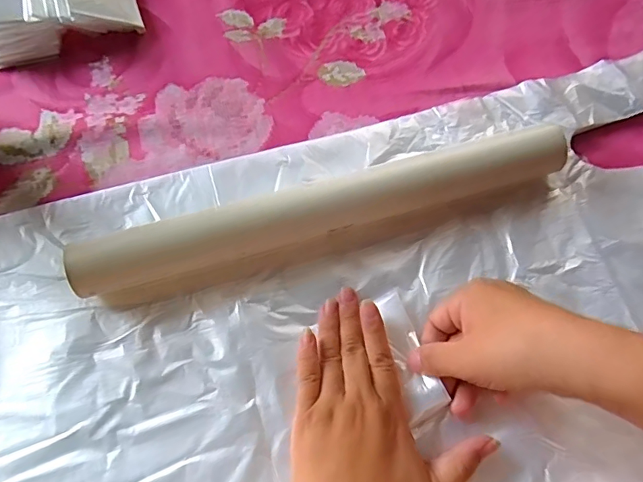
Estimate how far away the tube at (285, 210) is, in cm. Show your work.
Opposite edges: (65, 276), (567, 149)
Actual size ≈ 36.8 cm
Size in the image = √((567 − 65)² + (276 − 149)²) = 518 px
Focal length ≈ 480 px
Distance from the camera = focal length × actual size ÷ size in the image = 480 × 36.8 ÷ 518 = 34.1 cm
